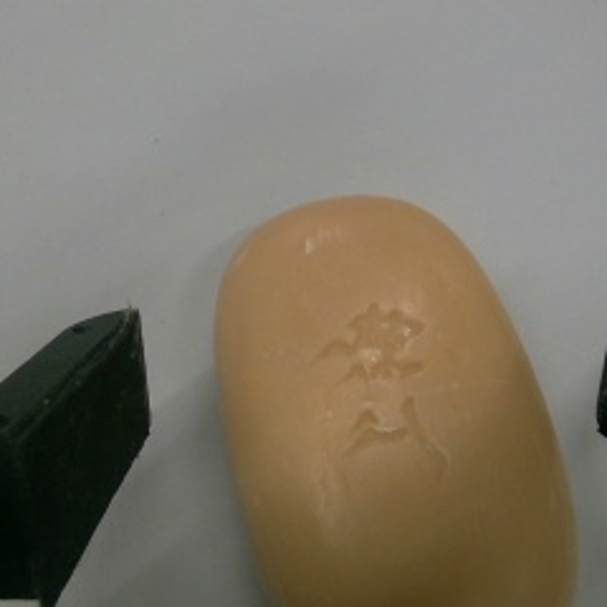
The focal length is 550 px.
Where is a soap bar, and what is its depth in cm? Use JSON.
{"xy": [395, 461], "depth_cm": 8.7}
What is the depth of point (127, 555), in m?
0.104
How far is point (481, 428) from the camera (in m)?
0.090
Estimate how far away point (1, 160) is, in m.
0.143
